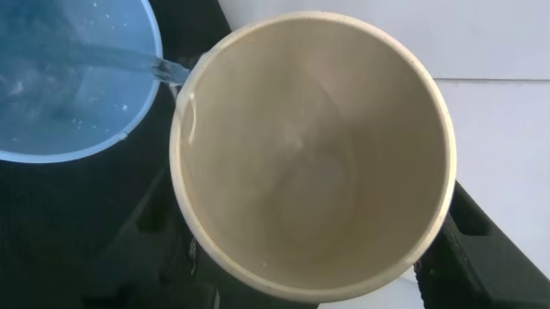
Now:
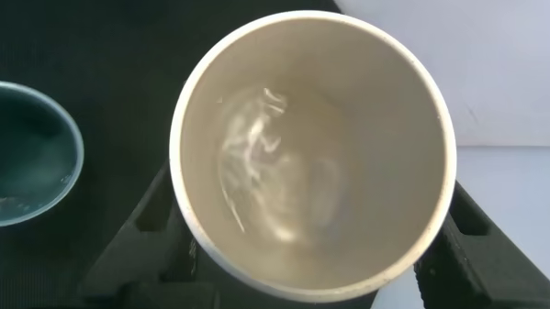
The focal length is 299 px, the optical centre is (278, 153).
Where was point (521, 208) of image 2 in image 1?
out of view
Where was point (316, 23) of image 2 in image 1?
moved
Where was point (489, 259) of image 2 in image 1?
on the gripper
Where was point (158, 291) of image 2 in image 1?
on the gripper
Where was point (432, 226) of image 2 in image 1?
on the gripper
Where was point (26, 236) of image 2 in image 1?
out of view
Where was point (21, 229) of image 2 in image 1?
out of view
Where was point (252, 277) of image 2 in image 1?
on the gripper
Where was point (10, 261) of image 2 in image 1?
out of view
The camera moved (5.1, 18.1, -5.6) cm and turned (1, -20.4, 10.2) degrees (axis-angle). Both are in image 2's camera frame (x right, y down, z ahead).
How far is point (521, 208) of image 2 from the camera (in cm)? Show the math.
In image 1: out of view, so can't triangulate
Depth by eye ≈ 42.9 cm
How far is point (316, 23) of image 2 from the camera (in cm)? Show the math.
In image 1: it moved, so can't triangulate
Depth by eye ≈ 8.5 cm
